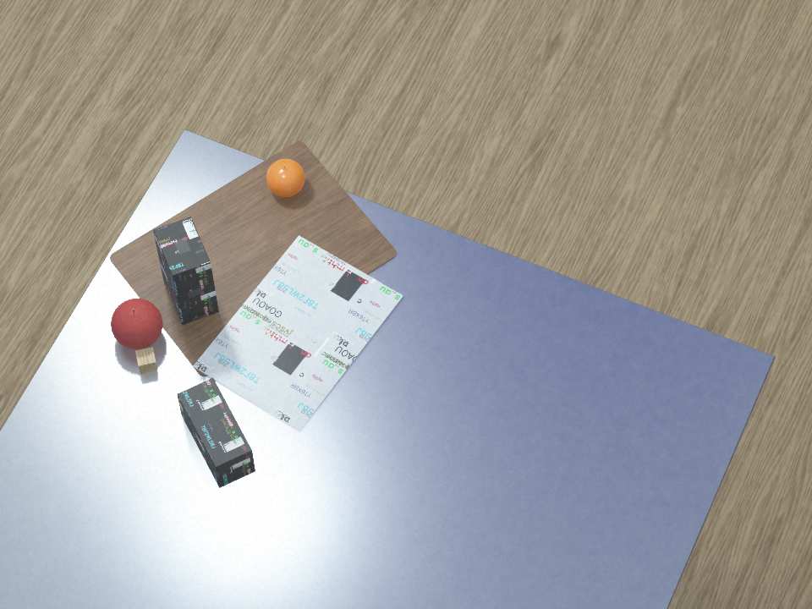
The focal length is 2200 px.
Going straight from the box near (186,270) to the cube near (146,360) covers 0.18 metres.
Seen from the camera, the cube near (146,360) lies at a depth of 3.53 metres.
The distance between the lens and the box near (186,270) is 3.45 metres.
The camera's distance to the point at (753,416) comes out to 4.42 metres.
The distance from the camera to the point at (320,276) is 3.63 metres.
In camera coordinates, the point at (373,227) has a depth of 3.68 metres.
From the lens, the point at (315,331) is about 3.58 metres away.
